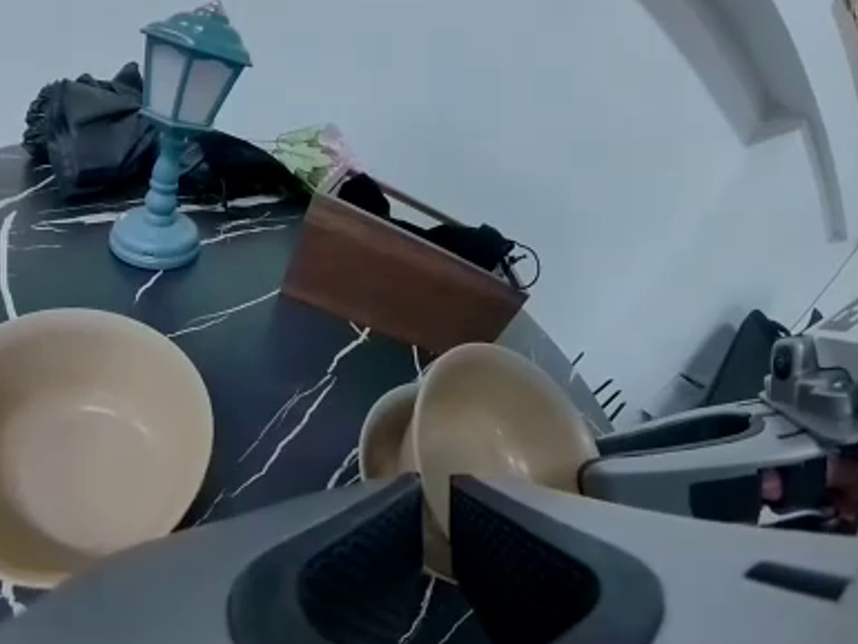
Prompt: How long is the wooden box at (395, 266) please?
A. 0.690 metres
B. 0.194 metres
C. 0.452 metres
D. 0.296 metres
Response: B. 0.194 metres

Prompt: From where this photo was taken, how far away is the wooden box at (395, 266)?
A. 0.265 metres
B. 0.061 metres
C. 0.029 metres
D. 0.128 metres
Response: A. 0.265 metres

Prompt: What's the distance from my viewpoint to the blue lantern lamp at (170, 137)?
A. 0.109 metres
B. 0.065 metres
C. 0.039 metres
D. 0.182 metres
Response: D. 0.182 metres

